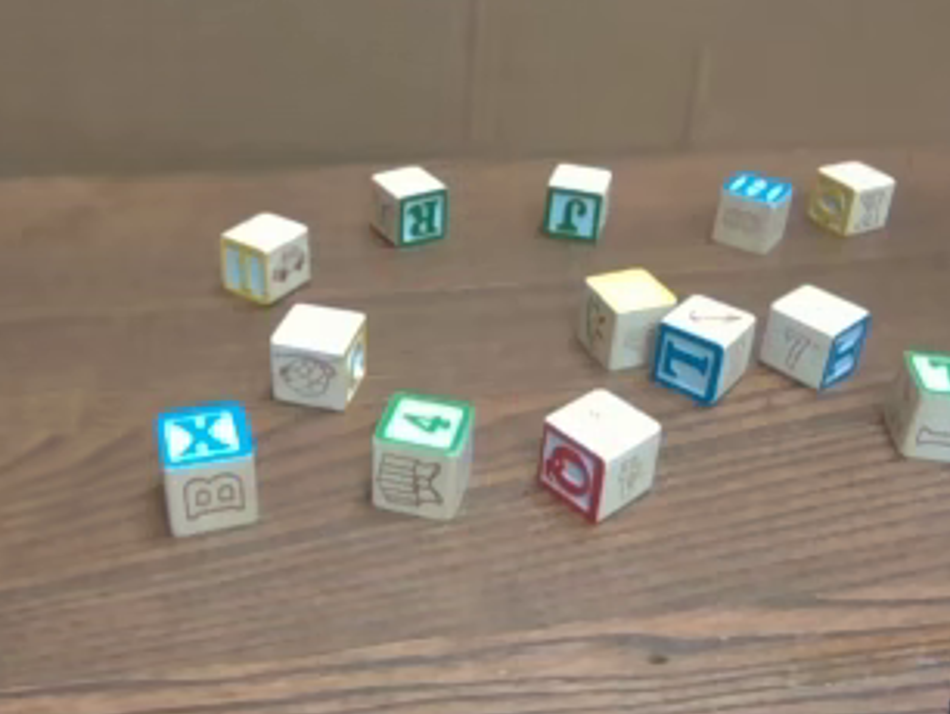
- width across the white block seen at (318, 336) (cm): 3.7
